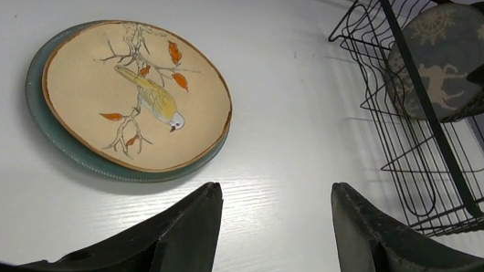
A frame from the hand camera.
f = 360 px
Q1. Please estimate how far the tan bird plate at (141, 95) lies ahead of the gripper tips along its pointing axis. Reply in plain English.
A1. Approximately 21.8 cm.

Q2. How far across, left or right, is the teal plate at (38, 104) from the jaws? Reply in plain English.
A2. Approximately 23.6 cm left.

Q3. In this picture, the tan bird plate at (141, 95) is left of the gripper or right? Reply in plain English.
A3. The answer is left.

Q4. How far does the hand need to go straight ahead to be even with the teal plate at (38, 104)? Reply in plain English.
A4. 16.9 cm more.

